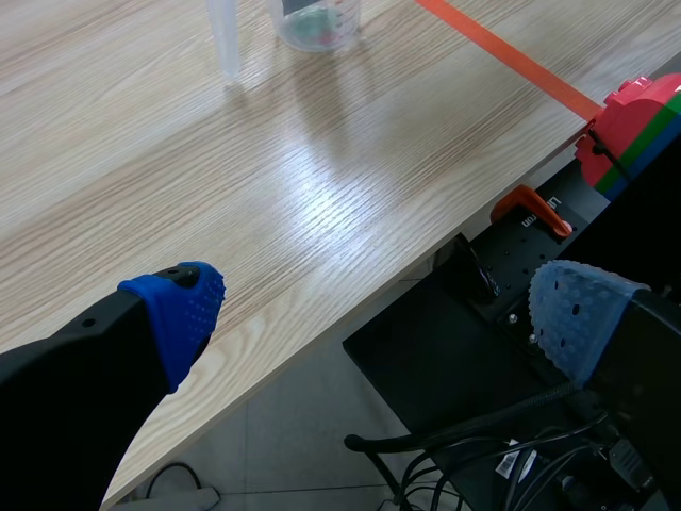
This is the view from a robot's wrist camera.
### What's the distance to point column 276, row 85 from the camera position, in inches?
about 13.6 in

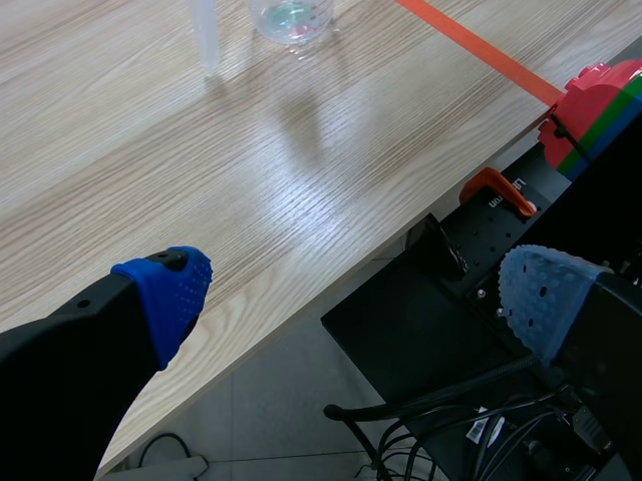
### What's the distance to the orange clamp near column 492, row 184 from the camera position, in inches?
about 20.3 in

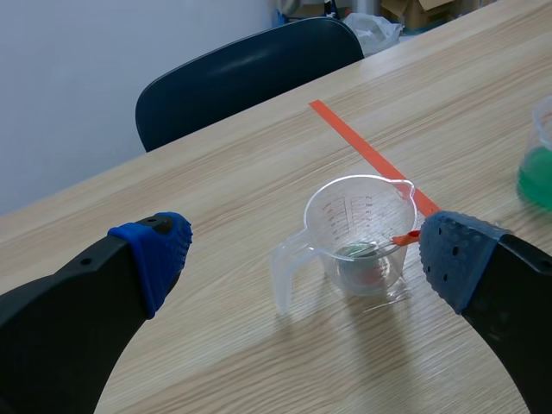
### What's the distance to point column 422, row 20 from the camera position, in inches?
about 77.5 in

